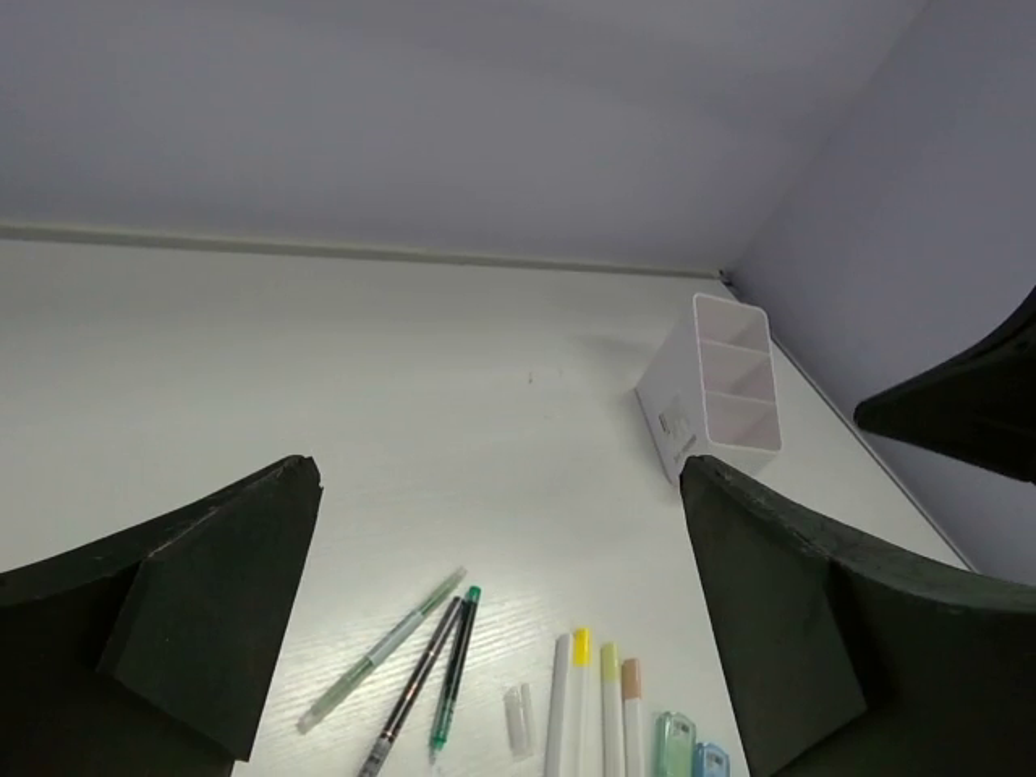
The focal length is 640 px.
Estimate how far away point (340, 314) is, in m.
0.623
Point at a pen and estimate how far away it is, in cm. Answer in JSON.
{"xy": [426, 662], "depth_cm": 41.7}
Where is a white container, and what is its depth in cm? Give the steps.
Location: (706, 392)
Edge pixels: (637, 394), (772, 380)
Apparent size = √((772 − 637)² + (394 − 380)²) = 136 px
Real size ≈ 14.2 cm
Distance = focal length × real size ÷ apparent size = 640 × 14.2 ÷ 136 = 66.8 cm
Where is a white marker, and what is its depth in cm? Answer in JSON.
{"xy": [609, 654], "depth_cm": 47.6}
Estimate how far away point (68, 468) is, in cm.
41.8
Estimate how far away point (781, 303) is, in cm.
100.4
